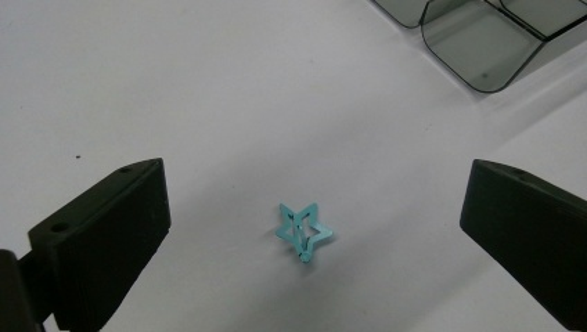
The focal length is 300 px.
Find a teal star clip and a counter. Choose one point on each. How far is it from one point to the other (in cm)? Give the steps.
Teal star clip: pixel (302, 230), depth ≈ 14.5 cm
Counter: pixel (208, 104), depth ≈ 18.1 cm
Offset across the image ≈ 8.8 cm
Depth offset = 18.1 - 14.5 = 3.6 cm
Total distance = √(offset across the image² + depth offset²) = √(8.8² + 3.6²) = 9.5 cm
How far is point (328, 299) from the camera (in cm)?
13.2
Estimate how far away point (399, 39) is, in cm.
18.9
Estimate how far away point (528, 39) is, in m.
0.127
